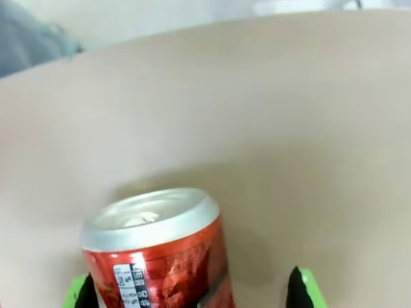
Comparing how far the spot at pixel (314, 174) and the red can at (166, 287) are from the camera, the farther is the spot at pixel (314, 174).
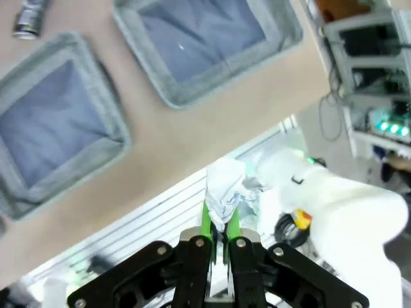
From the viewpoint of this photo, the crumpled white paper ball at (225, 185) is 141 millimeters away.
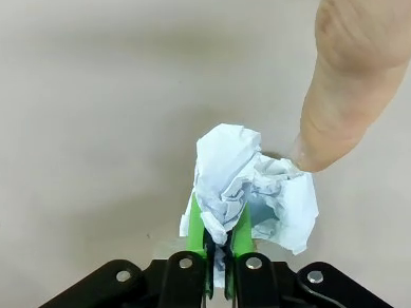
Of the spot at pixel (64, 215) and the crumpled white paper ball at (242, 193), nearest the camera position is the crumpled white paper ball at (242, 193).
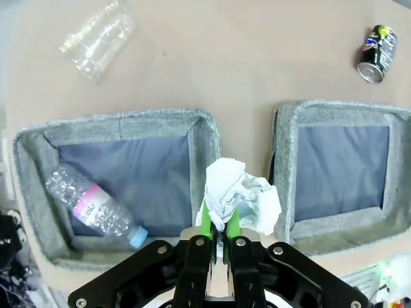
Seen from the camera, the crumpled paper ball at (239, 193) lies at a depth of 138 millimeters.
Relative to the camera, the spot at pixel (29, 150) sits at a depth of 272 millimeters.
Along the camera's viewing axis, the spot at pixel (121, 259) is 327 millimeters out.
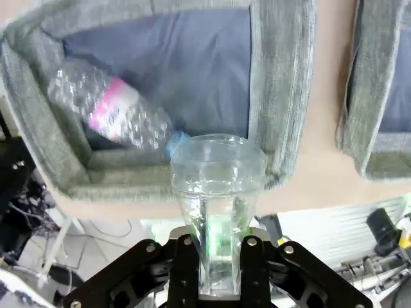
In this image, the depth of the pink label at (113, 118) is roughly 218 millimeters.
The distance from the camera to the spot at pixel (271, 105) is 247 millimeters.
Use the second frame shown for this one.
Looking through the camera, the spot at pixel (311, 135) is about 1599 millimeters away.
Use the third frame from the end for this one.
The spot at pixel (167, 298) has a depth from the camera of 95 millimeters.
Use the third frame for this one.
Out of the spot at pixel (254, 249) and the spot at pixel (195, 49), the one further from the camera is the spot at pixel (195, 49).
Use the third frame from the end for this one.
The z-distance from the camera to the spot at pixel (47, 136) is 164 millimeters.
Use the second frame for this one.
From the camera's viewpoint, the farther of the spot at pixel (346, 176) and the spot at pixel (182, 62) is the spot at pixel (346, 176).
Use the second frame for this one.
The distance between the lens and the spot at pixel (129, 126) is 399 millimeters.
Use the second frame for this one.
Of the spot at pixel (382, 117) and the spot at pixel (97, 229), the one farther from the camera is the spot at pixel (382, 117).
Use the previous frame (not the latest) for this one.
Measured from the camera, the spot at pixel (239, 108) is 336 millimeters away.
